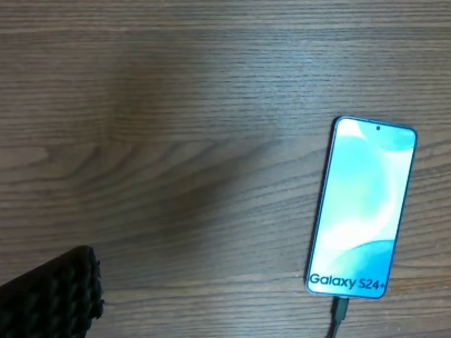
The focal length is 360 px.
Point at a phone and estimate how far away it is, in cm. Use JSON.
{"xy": [373, 147], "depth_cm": 31.0}
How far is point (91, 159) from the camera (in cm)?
28.8
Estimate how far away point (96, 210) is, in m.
0.293
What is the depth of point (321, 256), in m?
0.315
